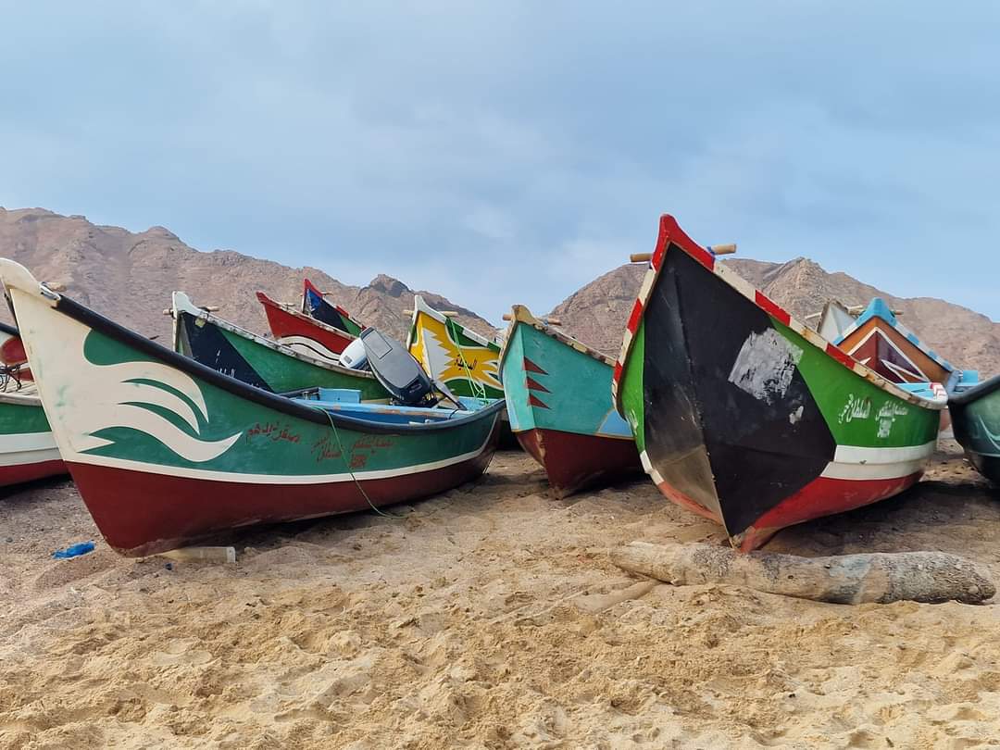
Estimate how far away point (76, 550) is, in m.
4.430
